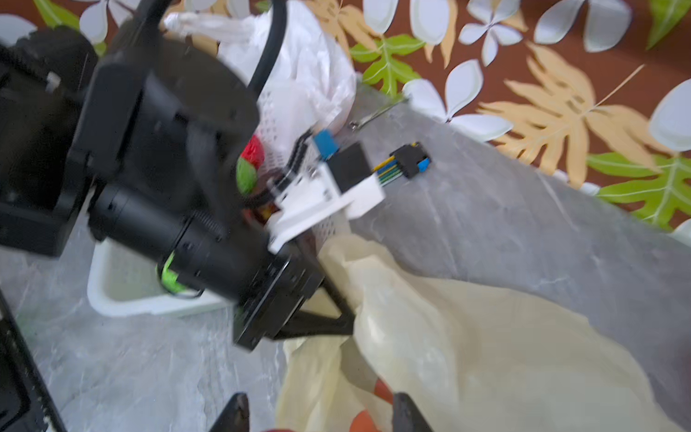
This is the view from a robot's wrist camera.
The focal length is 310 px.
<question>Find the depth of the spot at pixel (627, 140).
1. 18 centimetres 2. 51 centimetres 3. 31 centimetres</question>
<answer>2</answer>
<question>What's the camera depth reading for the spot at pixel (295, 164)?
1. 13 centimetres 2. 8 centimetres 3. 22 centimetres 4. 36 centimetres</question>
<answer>3</answer>
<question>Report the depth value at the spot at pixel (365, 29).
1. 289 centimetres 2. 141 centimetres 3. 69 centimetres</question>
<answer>3</answer>
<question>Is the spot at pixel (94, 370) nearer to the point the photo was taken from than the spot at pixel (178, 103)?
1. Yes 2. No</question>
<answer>2</answer>
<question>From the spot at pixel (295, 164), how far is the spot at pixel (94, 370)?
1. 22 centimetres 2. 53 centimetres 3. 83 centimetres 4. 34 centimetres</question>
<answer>4</answer>
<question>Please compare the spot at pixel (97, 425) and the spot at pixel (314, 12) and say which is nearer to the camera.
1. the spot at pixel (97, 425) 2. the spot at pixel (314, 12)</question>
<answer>1</answer>
